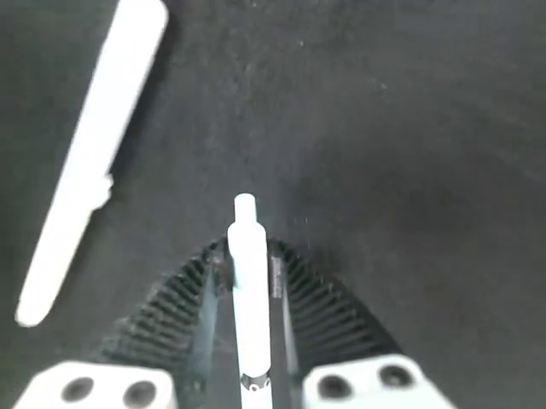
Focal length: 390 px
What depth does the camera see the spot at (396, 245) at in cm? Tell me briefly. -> Roughly 15.3 cm from the viewpoint.
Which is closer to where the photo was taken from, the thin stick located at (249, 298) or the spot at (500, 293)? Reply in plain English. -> The thin stick located at (249, 298), by the look of it.
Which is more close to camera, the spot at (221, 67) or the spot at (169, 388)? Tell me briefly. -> The spot at (169, 388), I think.
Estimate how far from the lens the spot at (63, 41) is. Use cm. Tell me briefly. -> 12.7 cm from the camera.
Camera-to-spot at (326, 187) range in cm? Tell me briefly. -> Depth: 14.4 cm.
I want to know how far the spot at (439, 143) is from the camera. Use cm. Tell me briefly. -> I'd say 13.5 cm.
